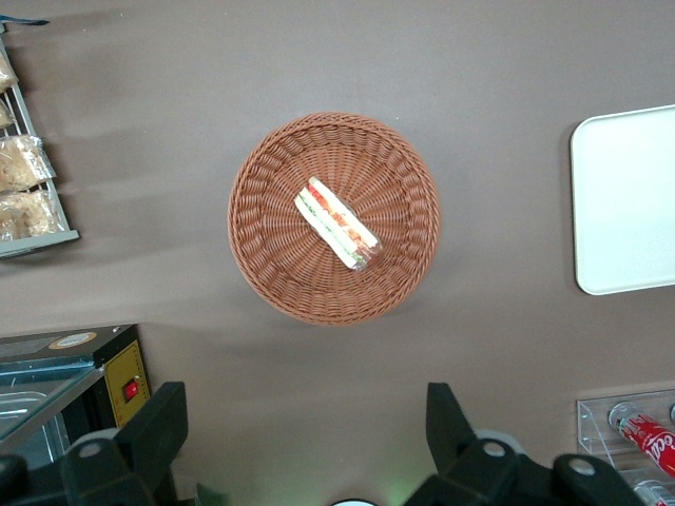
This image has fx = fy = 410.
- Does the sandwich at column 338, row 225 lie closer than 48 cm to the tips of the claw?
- yep
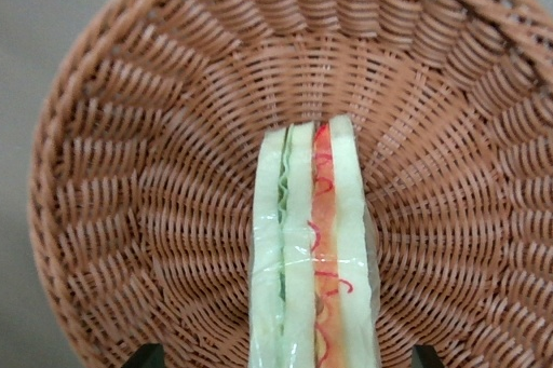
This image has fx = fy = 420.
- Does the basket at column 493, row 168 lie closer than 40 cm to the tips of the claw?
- yep
